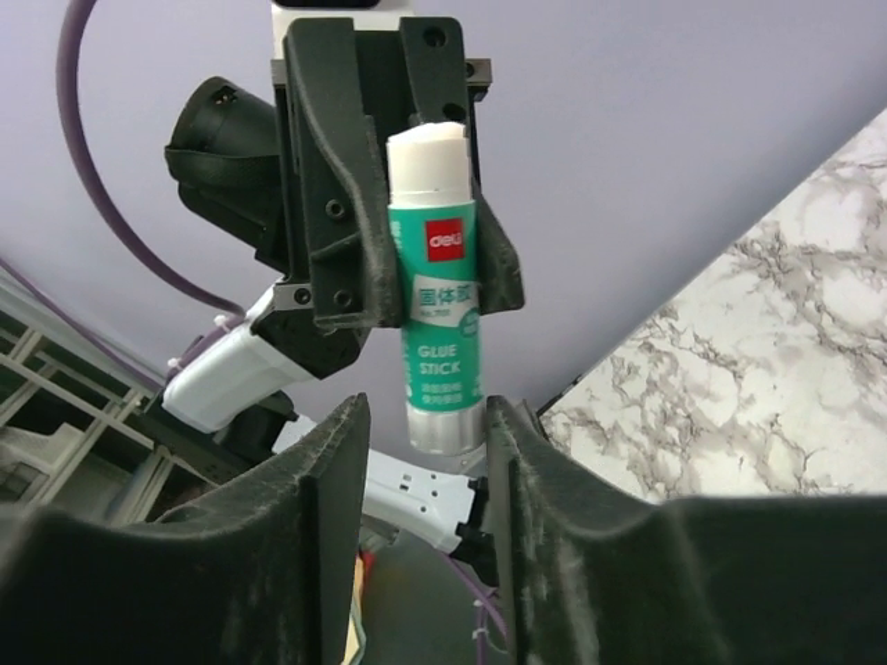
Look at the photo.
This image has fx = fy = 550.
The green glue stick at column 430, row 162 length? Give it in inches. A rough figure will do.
Roughly 3 in
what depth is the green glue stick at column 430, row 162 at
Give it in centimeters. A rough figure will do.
Roughly 11 cm
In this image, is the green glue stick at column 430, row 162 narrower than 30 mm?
Yep
